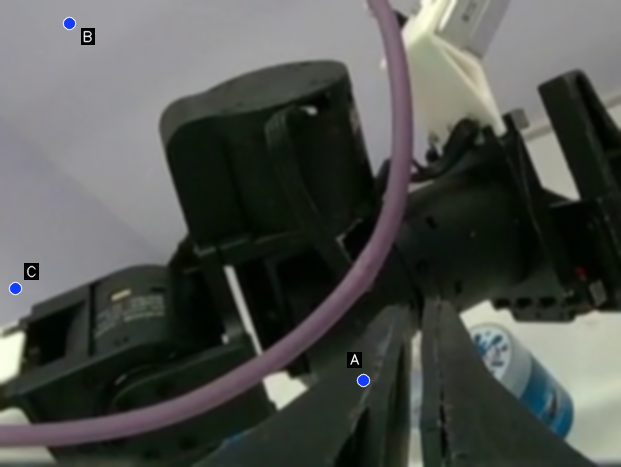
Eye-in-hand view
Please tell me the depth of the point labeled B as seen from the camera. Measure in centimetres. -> 87.6 cm
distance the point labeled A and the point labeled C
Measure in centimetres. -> 93.2 cm
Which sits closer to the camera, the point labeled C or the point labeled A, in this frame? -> the point labeled A
